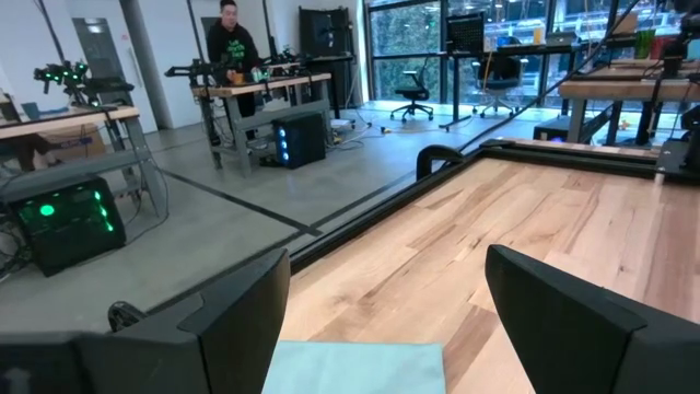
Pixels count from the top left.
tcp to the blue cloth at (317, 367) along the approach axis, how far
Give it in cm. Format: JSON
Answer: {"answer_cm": 13.5}
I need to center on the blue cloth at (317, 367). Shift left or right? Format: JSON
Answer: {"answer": "left"}
